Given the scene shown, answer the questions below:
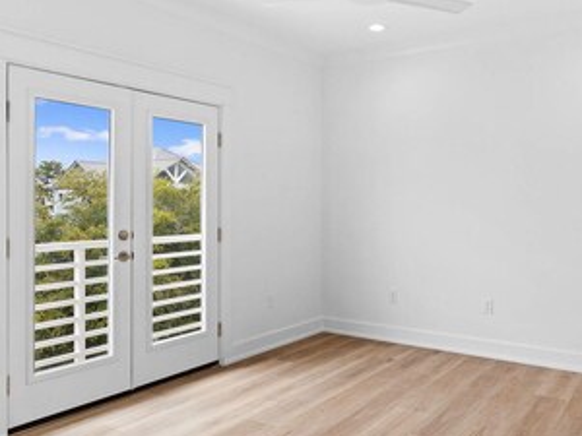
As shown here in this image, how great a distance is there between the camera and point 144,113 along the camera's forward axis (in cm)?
387

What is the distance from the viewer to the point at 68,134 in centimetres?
350

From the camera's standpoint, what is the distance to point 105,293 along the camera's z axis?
3.70 m

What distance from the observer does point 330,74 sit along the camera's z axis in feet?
17.6

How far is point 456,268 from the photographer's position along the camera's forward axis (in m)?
4.57

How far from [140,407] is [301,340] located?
72.3 inches

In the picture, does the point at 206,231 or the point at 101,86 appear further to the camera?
the point at 206,231

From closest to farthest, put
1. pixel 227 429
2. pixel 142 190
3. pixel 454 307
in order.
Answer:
pixel 227 429
pixel 142 190
pixel 454 307

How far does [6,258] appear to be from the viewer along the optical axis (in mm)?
3248

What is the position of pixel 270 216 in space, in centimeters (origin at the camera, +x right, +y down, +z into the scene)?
(-15, -2, 491)

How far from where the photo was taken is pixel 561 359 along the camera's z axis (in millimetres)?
3974

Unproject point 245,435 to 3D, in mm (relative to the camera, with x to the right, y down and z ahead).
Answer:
(-233, 1222, 3133)

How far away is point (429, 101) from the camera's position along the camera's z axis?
470 centimetres

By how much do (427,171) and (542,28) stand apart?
150cm

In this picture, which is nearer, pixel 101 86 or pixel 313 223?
pixel 101 86

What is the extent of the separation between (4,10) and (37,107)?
530 millimetres

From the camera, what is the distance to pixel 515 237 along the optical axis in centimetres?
423

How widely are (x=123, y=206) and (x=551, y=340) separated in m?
3.32

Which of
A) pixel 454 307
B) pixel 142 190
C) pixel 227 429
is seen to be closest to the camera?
pixel 227 429

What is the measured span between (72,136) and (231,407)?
76.8 inches

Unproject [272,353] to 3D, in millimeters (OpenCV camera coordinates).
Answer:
(-126, 1170, 4756)

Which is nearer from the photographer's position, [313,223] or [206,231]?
[206,231]

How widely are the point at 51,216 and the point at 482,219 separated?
3168 millimetres
